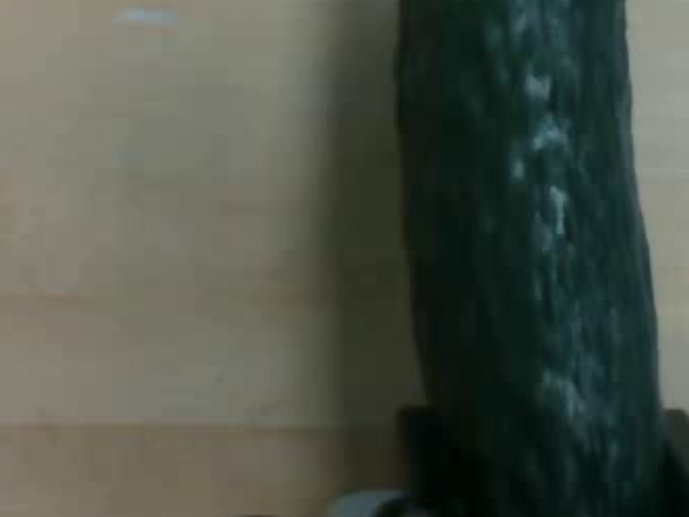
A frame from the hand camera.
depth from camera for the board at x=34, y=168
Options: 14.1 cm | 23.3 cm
23.3 cm
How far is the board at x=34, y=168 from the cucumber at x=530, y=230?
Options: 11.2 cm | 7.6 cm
11.2 cm
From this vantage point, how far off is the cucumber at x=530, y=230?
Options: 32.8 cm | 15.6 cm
15.6 cm
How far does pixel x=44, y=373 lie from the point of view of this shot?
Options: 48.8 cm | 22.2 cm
22.2 cm
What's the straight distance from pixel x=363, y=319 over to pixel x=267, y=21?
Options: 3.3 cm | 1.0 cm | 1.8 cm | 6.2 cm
6.2 cm
